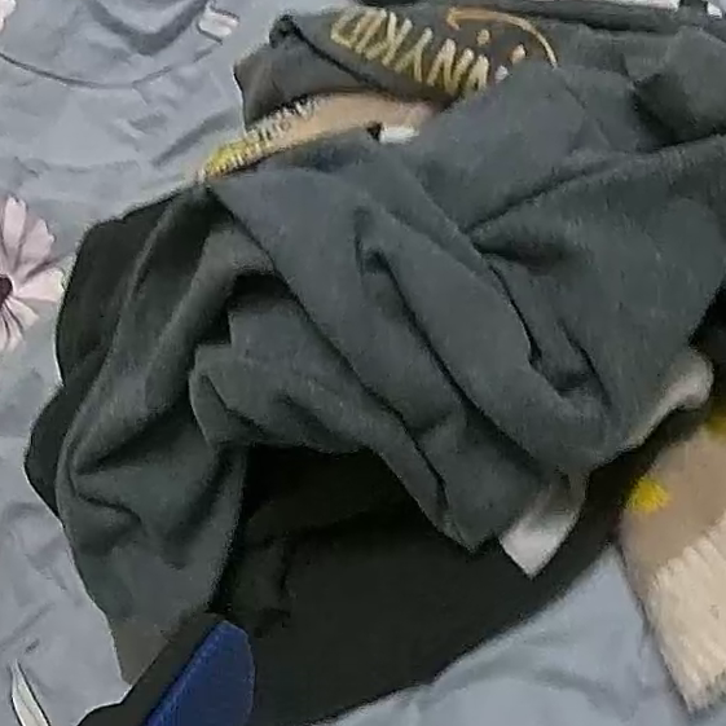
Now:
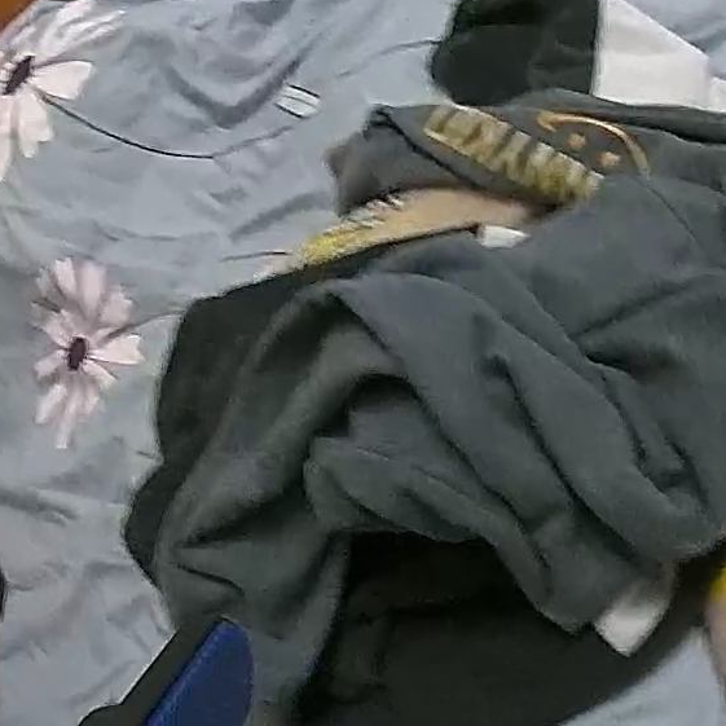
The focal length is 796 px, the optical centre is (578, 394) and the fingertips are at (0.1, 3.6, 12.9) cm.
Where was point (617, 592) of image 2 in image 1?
[520, 505]
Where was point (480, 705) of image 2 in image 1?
[387, 632]
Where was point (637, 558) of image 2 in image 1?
[535, 465]
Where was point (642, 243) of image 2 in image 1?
[540, 130]
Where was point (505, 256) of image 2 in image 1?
[398, 150]
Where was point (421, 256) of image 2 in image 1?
[311, 153]
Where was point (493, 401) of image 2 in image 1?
[374, 297]
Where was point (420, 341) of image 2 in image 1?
[296, 235]
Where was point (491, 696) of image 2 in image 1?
[397, 623]
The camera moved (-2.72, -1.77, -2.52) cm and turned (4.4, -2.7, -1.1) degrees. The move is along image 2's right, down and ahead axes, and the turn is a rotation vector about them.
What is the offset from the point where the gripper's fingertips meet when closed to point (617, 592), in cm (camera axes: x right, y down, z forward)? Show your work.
In image 1: (520, 505)
Lens distortion: small
Corrected for the turn = (520, 505) rotated by (-4.4, 2.7, 1.1) degrees = (554, 567)
Shift in x = 554 − 617 = -63 px
Pixels from centre = 554 − 578 = -24 px
Depth = (focal length × move right − pixels from centre × move ahead) / shift = (796 × (-2.72) − (-24) × (-2.52)) / (-63) = (-2165.12 − 60.48) / (-63) = -2225.6 / (-63) = 35.3 cm
Right of the camera ≈ 1.8 cm
Down from the camera ≈ 9.0 cm
Offset = (right, down, depth) − fingertips = (1.8, 9.0, 35.3) − (0.1, 3.6, 12.9) = (1.7, 5.4, 22.4) cm
If I closed now, would that point be between the fingertips? no
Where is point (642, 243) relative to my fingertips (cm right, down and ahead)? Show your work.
In image 1: (540, 130)
Lens distortion: small
Corrected for the turn = (540, 130) rotated by (-4.4, 2.7, 1.1) degrees = (582, 196)
Shift in x = 582 − 642 = -60 px
Pixels from centre = 582 − 578 = 4 px
Depth = (focal length × move right − pixels from centre × move ahead) / shift = (796 × (-2.72) − 4 × (-2.52)) / (-60) = (-2165.12 − (-10.08)) / (-60) = -2155.04 / (-60) = 35.9 cm
Right of the camera = (x − centre x) × depth / focal length = (642 − 578) × 35.9 / 796 = 2.9 cm
Down from the camera = (y − centre y) × depth / focal length = (243 − 394) × 35.9 / 796 = -6.8 cm
Offset = (right, down, depth) − fingertips = (2.9, -6.8, 35.9) − (0.1, 3.6, 12.9) = (2.8, -10.4, 23.0) cm
If I closed now, would that point be between the fingertips? no
